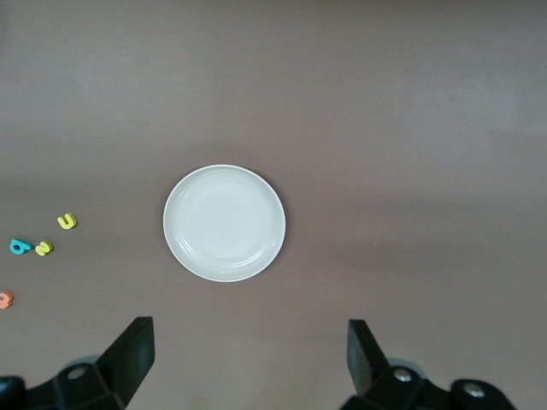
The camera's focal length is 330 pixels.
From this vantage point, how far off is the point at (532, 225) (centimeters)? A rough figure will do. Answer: 56 cm from the camera.
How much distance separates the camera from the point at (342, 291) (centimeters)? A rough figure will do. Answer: Estimated at 59 cm.
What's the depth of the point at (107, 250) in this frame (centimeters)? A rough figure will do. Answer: Roughly 58 cm from the viewpoint.
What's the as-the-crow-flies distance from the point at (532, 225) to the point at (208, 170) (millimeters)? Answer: They're about 556 mm apart.
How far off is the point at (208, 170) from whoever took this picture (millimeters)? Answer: The camera is 524 mm from the point at (208, 170).
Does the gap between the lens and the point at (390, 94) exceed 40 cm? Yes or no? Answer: yes
